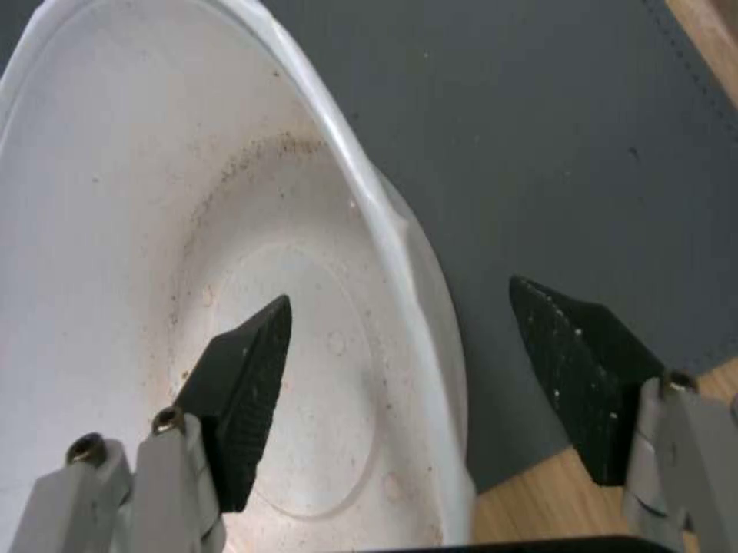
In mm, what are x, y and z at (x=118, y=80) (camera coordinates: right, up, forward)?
(-110, 65, 161)

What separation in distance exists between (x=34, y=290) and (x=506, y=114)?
27.4 cm

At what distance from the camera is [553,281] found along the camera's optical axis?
0.525ft

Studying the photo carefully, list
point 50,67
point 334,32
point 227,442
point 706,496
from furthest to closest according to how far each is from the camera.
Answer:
point 334,32 > point 50,67 > point 227,442 > point 706,496

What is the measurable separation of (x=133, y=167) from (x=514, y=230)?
18.6 cm

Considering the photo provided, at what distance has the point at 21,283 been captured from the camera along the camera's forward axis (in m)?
0.217

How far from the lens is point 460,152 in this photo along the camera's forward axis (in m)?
0.172

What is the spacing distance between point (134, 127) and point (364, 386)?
0.484ft

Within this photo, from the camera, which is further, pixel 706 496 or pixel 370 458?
pixel 370 458

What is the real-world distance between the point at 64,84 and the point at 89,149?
2.5 centimetres

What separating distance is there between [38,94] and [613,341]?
0.236 m

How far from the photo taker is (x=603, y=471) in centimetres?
12.3

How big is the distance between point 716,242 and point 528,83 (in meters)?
0.082

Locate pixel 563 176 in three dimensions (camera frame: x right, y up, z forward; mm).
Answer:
(79, 32, 154)

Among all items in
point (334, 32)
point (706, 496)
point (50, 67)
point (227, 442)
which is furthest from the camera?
point (334, 32)

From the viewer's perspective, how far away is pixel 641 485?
0.367 feet

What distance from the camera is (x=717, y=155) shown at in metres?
0.134

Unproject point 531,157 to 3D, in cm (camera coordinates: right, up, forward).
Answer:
(6.8, 3.9, 15.9)

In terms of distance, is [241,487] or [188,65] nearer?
[241,487]

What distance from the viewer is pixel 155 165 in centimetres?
19.0

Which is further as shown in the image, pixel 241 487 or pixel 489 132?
pixel 489 132

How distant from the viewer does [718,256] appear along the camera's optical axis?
13.6 centimetres

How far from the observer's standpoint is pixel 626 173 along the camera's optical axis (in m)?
0.146
